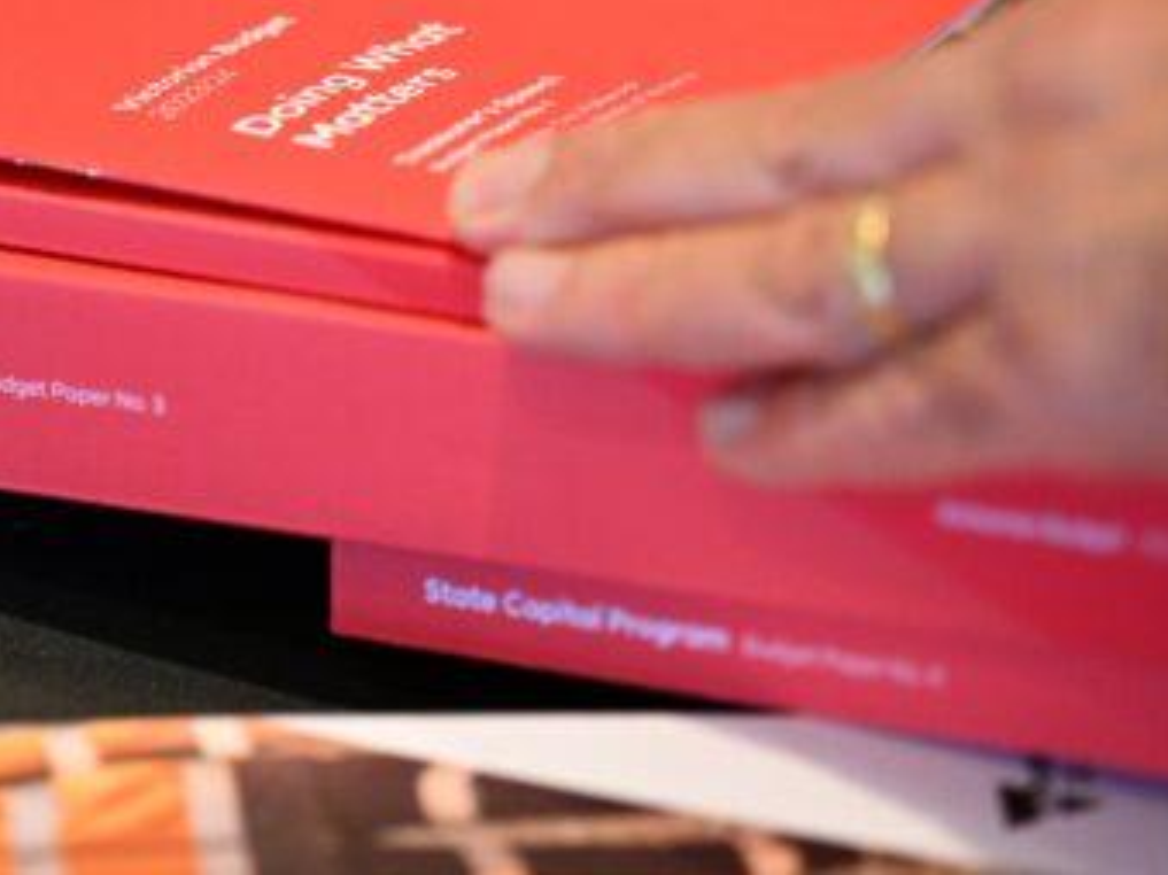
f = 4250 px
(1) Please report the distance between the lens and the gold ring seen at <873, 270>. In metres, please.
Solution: roughly 0.581 meters
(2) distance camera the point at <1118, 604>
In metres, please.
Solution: roughly 0.607 meters
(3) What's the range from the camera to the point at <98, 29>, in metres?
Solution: roughly 0.706 meters
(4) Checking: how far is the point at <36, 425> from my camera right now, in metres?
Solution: roughly 0.656 meters
